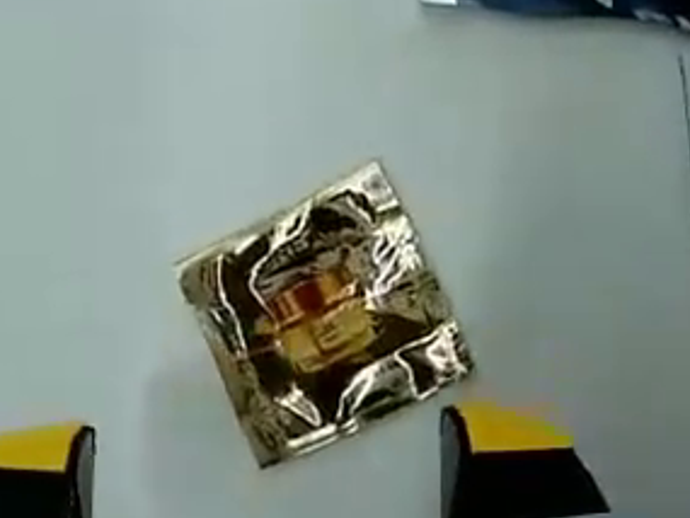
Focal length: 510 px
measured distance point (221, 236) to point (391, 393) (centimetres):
6.3
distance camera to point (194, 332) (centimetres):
13.8
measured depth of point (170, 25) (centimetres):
14.3
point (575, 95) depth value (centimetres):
13.5
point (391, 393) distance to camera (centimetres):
13.4
